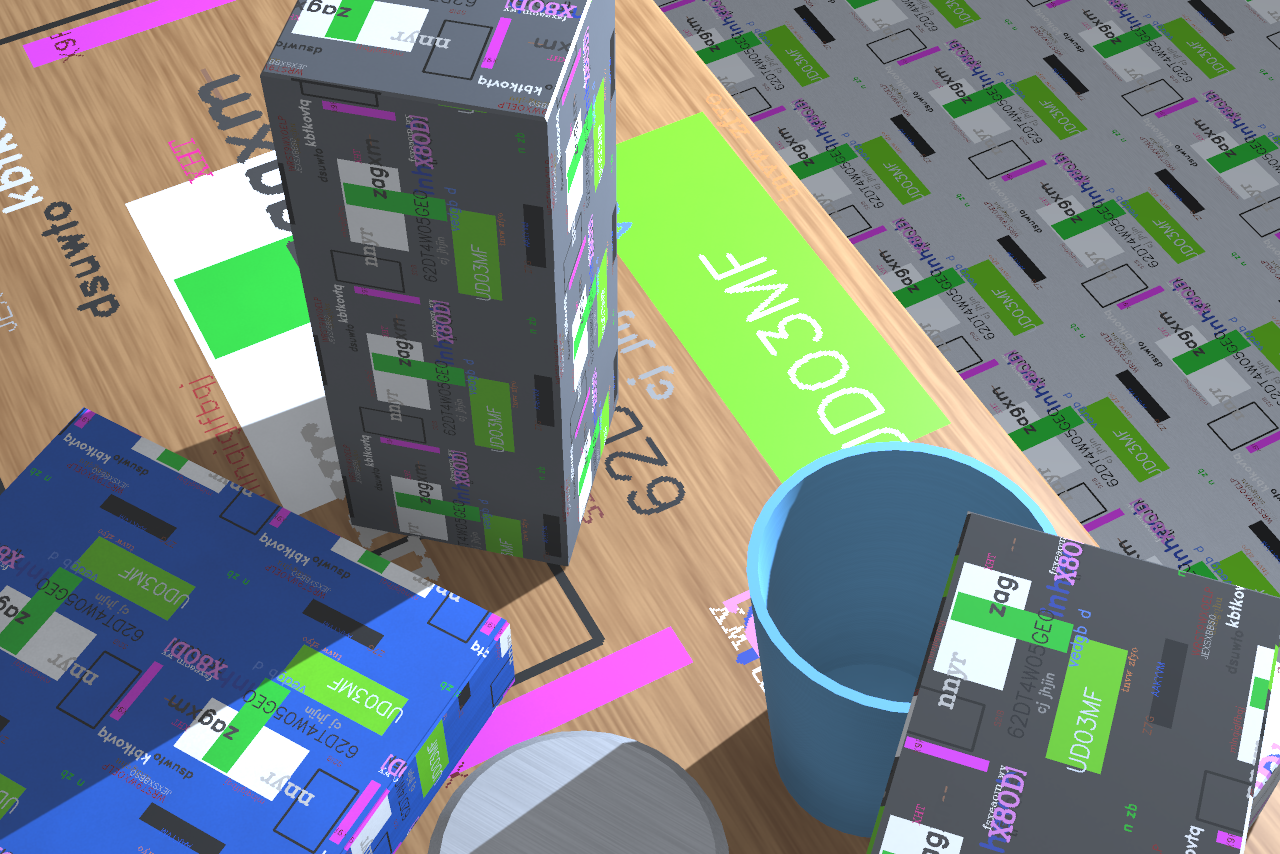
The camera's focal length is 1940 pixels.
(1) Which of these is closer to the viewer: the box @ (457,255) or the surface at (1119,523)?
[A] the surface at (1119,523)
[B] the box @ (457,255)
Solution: [B]
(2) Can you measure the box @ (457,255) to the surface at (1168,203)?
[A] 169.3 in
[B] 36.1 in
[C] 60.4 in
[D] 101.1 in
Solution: [C]
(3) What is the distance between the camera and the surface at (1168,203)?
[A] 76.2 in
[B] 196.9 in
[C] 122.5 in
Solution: [A]
